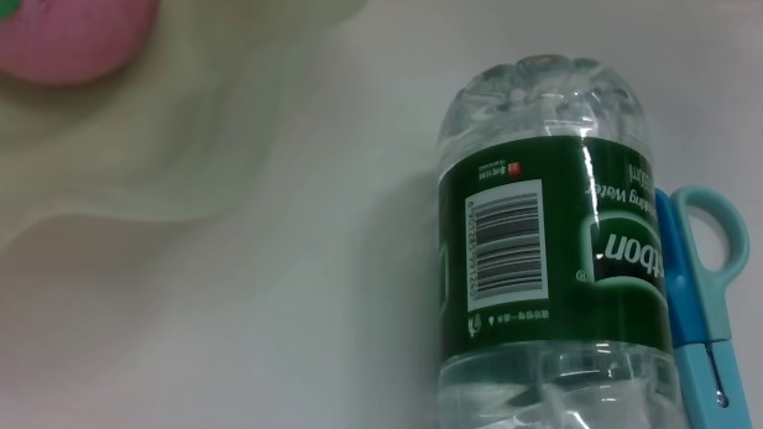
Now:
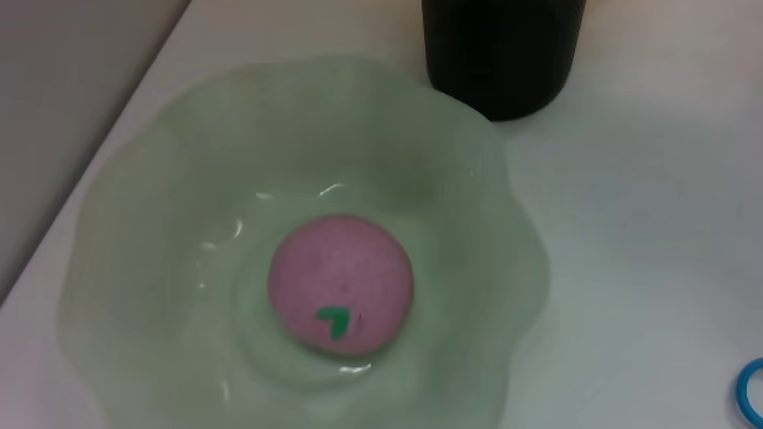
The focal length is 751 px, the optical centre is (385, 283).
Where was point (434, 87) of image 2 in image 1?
out of view
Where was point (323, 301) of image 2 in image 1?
out of view
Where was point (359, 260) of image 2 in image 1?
out of view
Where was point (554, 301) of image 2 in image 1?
[377, 81]
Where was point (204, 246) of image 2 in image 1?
out of view
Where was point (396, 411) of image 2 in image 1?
[108, 190]
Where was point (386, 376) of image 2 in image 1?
[101, 140]
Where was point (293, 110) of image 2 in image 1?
out of view
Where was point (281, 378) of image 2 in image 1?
out of view
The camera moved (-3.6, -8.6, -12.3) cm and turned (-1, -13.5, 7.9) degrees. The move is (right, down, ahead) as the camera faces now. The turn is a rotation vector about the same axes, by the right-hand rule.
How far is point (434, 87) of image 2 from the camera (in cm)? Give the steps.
In image 1: out of view, so can't triangulate
Estimated depth ≈ 41.5 cm
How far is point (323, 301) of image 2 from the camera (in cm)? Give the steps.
In image 1: out of view, so can't triangulate
Estimated depth ≈ 33.2 cm
